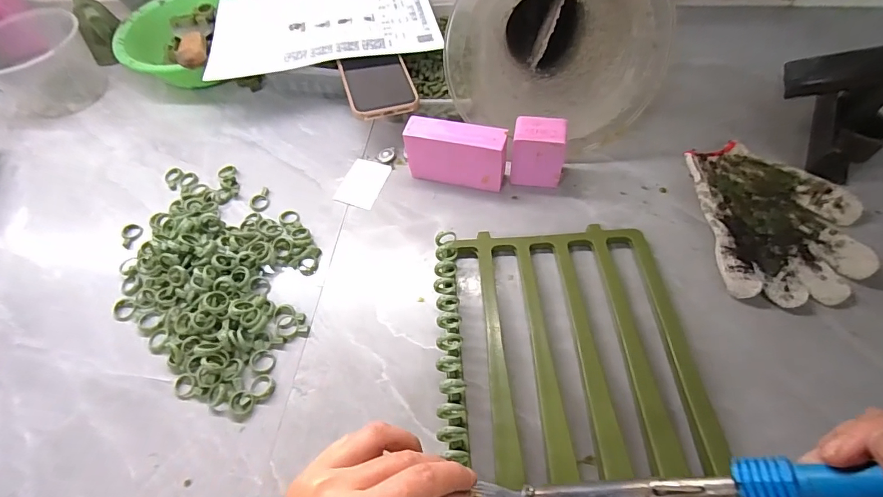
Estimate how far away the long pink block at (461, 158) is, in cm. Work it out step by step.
Edge pixels: (403, 145), (505, 161)
True size ≈ 11.3 cm
Size in the image = √((505 - 403)² + (161 - 145)²) = 103 px
Focal length ≈ 440 px
Distance from the camera = focal length × true size / size in the image = 440 × 11.3 / 103 = 48.3 cm
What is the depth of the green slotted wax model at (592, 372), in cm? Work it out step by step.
Edge pixels: (436, 434), (723, 434)
True size ≈ 22.5 cm
Size in the image = 723 - 436 = 287 px
Distance from the camera = focal length × true size / size in the image = 440 × 22.5 / 287 = 34.5 cm
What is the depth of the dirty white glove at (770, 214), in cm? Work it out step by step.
Edge pixels: (684, 152), (877, 269)
True size ≈ 22.9 cm
Size in the image = √((877 - 684)² + (269 - 152)²) = 226 px
Distance from the camera = focal length × true size / size in the image = 440 × 22.9 / 226 = 44.6 cm
